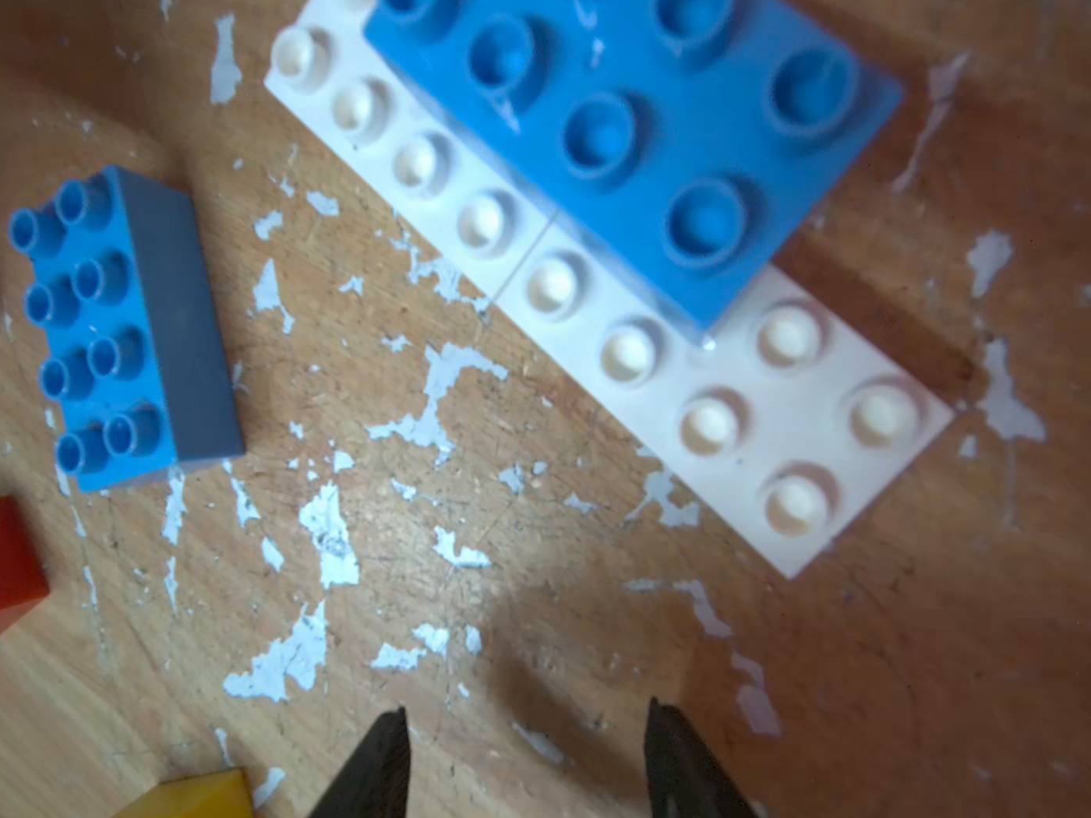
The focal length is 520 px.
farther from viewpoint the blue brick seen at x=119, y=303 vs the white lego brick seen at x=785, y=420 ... The blue brick
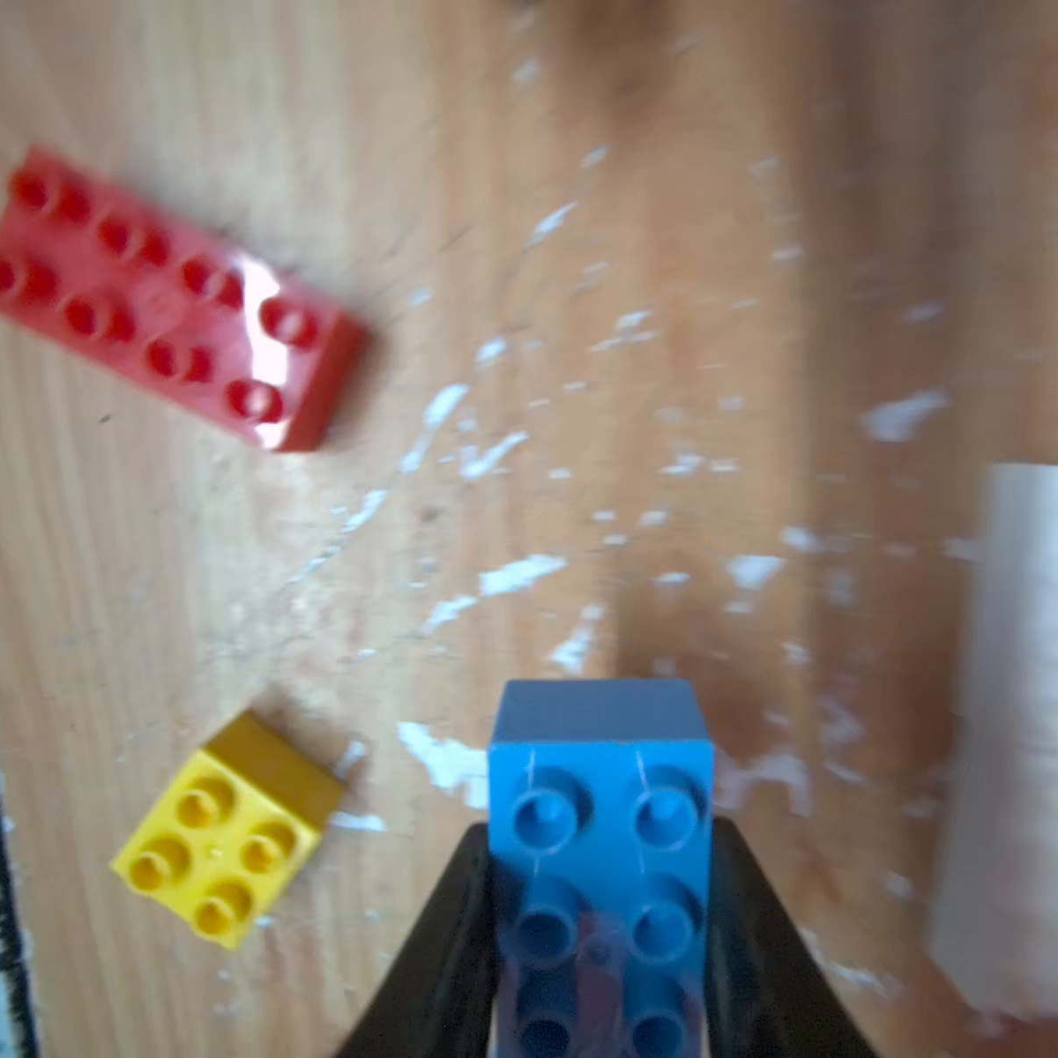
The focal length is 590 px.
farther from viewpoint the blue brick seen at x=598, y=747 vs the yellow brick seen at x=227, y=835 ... The yellow brick
